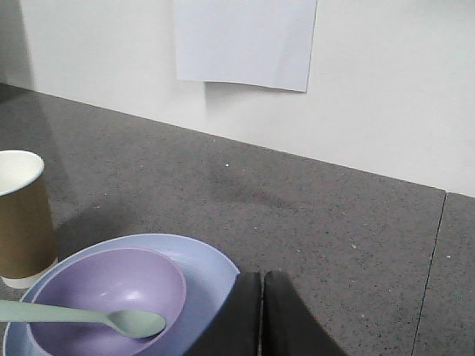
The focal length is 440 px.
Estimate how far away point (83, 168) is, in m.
0.674
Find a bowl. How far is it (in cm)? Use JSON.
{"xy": [109, 280], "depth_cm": 43.3}
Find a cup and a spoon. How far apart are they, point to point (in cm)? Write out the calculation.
Cup: pixel (20, 242), depth ≈ 43.0 cm
Spoon: pixel (135, 324), depth ≈ 40.2 cm
Gap in the image plane ≈ 14.0 cm
Depth gap = 43.0 - 40.2 = 2.8 cm
Distance = sqrt(gap in the image plane^2 + depth gap^2) = sqrt(14.0^2 + 2.8^2) = 14.3 cm
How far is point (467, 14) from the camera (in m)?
0.525
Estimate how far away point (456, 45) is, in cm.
54.6
